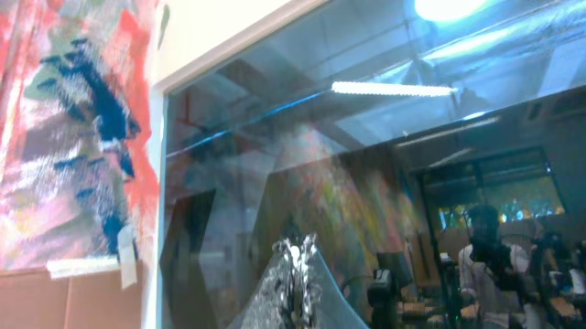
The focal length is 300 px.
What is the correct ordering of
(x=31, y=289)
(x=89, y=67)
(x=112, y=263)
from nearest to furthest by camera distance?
(x=31, y=289), (x=112, y=263), (x=89, y=67)

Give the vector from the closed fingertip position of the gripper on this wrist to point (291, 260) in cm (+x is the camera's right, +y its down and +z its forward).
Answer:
(0.1, -0.9, -1.5)

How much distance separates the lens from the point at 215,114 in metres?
1.167

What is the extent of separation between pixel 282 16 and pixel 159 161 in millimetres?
709

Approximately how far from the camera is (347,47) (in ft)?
3.111

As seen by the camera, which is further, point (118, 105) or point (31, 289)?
point (118, 105)

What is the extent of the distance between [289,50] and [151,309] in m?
1.000

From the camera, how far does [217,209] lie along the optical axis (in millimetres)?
1050

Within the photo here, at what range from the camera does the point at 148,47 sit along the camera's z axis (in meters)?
1.272

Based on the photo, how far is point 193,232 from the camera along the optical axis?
1.064 metres

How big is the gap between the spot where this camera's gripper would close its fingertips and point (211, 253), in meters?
0.994

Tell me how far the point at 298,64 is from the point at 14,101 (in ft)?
2.776

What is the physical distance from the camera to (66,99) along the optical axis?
94.4 cm

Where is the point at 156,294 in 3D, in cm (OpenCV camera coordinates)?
(-46.7, 46.0, 102.7)

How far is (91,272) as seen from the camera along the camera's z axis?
87.6 cm

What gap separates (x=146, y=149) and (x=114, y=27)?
1.641ft

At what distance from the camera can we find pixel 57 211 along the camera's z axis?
84.5 cm

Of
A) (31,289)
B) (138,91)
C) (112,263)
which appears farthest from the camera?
(138,91)

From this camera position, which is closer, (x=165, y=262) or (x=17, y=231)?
(x=17, y=231)

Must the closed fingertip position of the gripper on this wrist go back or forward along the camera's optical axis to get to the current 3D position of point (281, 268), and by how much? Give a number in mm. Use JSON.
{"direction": "back", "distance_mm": 20}

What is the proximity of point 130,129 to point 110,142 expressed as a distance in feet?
0.316

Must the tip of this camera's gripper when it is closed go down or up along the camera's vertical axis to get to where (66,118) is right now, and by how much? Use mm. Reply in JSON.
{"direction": "up", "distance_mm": 176}

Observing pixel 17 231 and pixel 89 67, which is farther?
pixel 89 67

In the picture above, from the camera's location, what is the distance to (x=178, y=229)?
109.5 cm

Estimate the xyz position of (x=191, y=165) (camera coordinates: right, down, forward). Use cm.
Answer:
(-38.3, 1.1, 115.5)

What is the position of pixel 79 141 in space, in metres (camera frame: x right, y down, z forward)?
(-0.675, -0.070, 0.942)

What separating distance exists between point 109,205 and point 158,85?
21.53 inches
